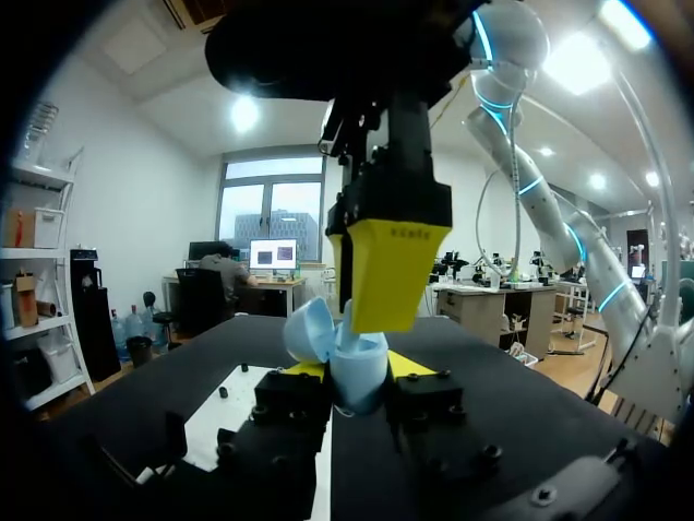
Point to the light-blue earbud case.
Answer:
(349, 354)

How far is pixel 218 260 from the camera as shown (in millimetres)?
1773

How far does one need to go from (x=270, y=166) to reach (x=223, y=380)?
124.85 inches

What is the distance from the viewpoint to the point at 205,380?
261 millimetres

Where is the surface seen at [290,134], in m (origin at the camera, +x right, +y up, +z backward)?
(-0.708, 1.551, -2.482)

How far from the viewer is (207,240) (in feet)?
9.185

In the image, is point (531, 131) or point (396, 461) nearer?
point (396, 461)

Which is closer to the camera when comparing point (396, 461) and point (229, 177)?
point (396, 461)

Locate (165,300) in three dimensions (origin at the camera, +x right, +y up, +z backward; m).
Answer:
(-2.072, -0.439, -1.976)

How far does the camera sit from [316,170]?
114.27 inches

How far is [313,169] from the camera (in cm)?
290.4

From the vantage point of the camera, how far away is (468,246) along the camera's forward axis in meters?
2.607

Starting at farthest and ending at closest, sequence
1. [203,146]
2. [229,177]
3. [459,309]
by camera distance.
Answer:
[229,177] → [203,146] → [459,309]

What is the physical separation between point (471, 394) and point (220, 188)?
3614 millimetres

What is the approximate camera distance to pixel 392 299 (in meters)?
0.065

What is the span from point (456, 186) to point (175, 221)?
353.4cm

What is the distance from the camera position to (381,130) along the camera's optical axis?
2.47 inches

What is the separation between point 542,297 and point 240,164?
12.777 feet
